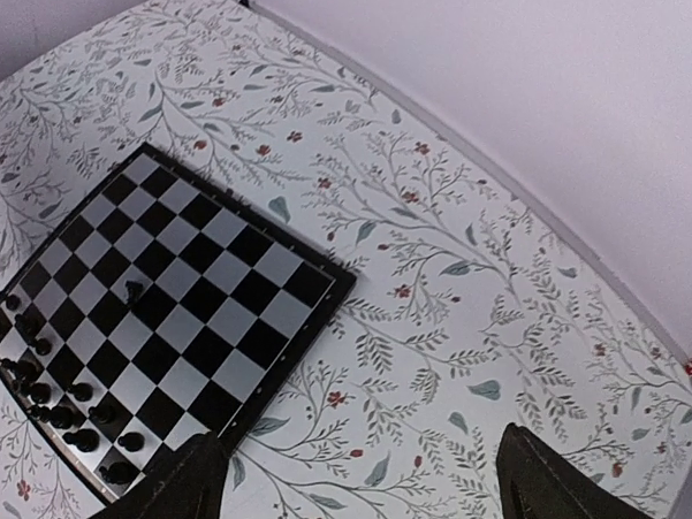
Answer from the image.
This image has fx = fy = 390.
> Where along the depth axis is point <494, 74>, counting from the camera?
38.0 centimetres
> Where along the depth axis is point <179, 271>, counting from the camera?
32.2 centimetres
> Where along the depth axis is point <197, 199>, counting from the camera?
35.7 centimetres
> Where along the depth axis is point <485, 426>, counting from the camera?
30.1 centimetres
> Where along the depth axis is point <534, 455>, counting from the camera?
7.5 centimetres
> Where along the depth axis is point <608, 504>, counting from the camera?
5.2 centimetres
